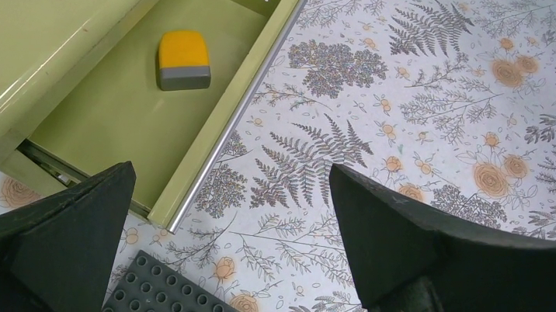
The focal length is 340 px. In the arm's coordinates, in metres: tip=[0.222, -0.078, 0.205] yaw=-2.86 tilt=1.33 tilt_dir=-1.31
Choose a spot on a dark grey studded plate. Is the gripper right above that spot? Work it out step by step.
Dark grey studded plate: pixel (152, 290)
Spot straight below the gripper: (213, 237)
Gap right in the image ≈ -0.052 m
Gap up in the image ≈ -0.047 m
Image right, in the arm's axes = (cos(yaw), sin(yaw)) = (cos(-2.86), sin(-2.86)) = (-0.961, -0.278)
Image up, in the arm's axes = (-sin(yaw), cos(yaw)) = (0.278, -0.961)
Move = gap right · image right + gap up · image up = -0.052 · (-0.961, -0.278) + (-0.047) · (0.278, -0.961) = (0.037, 0.060) m
Goal = tip + move = (0.222, -0.078) + (0.037, 0.060) = (0.259, -0.018) m
Distance to move = √(0.037² + 0.060²) = 0.070 m
Lined up (within 0.02 m)? 0.070 ≥ 0.02, so no
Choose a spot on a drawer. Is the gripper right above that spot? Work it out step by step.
Drawer: pixel (120, 121)
Spot straight below the gripper: (213, 237)
Gap right in the image ≈ -0.083 m
Gap up in the image ≈ 0.079 m
Image right, in the arm's axes = (cos(yaw), sin(yaw)) = (cos(-2.86), sin(-2.86)) = (-0.961, -0.278)
Image up, in the arm's axes = (-sin(yaw), cos(yaw)) = (0.278, -0.961)
Move = gap right · image right + gap up · image up = -0.083 · (-0.961, -0.278) + 0.079 · (0.278, -0.961) = (0.102, -0.053) m
Goal = tip + move = (0.222, -0.078) + (0.102, -0.053) = (0.324, -0.131) m
Distance to move = √(0.102² + (-0.053)²) = 0.115 m
Lined up (within 0.02 m)? 0.115 ≥ 0.02, so no
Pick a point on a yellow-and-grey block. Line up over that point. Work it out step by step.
Yellow-and-grey block: pixel (184, 69)
Spot straight below the gripper: (213, 237)
Gap right in the image ≈ -0.033 m
Gap up in the image ≈ 0.123 m
Image right, in the arm's axes = (cos(yaw), sin(yaw)) = (cos(-2.86), sin(-2.86)) = (-0.961, -0.278)
Image up, in the arm's axes = (-sin(yaw), cos(yaw)) = (0.278, -0.961)
Move = gap right · image right + gap up · image up = -0.033 · (-0.961, -0.278) + 0.123 · (0.278, -0.961) = (0.066, -0.109) m
Goal = tip + move = (0.222, -0.078) + (0.066, -0.109) = (0.288, -0.187) m
Distance to move = √(0.066² + (-0.109)²) = 0.127 m
Lined up before the move (within 0.02 m)? 0.127 ≥ 0.02, so no
